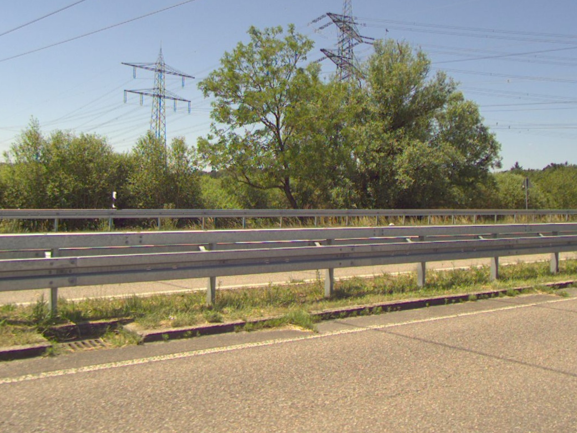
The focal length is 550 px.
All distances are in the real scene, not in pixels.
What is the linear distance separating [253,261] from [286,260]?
0.50m

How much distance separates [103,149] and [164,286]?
21.3m

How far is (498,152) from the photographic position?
44798mm

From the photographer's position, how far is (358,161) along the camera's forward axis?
3857cm

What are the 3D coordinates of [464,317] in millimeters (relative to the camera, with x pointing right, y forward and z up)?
(2108, 6941, -1170)

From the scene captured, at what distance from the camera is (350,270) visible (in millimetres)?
10934

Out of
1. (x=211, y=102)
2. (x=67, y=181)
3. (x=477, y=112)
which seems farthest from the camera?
(x=477, y=112)

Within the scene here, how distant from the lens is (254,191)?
1458 inches

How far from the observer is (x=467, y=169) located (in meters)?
43.1

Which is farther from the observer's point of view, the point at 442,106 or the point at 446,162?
the point at 442,106

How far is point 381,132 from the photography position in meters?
37.9

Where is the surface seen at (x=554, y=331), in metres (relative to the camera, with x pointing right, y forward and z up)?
(2.92, 6.47, -1.21)

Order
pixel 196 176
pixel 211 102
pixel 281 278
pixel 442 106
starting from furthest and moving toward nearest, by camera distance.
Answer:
pixel 442 106 → pixel 211 102 → pixel 196 176 → pixel 281 278

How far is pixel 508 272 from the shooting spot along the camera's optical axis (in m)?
10.2

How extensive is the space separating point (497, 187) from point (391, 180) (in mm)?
16105

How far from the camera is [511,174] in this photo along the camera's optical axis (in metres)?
51.9

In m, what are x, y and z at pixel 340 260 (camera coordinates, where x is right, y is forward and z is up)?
(0.73, 7.99, -0.60)

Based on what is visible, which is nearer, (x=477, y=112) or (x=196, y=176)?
(x=196, y=176)

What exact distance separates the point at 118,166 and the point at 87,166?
7.95ft

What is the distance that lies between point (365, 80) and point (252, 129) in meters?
10.4

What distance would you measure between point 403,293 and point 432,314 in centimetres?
99

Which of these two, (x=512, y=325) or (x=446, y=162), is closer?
(x=512, y=325)

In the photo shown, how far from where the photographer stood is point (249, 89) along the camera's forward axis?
35.2 metres
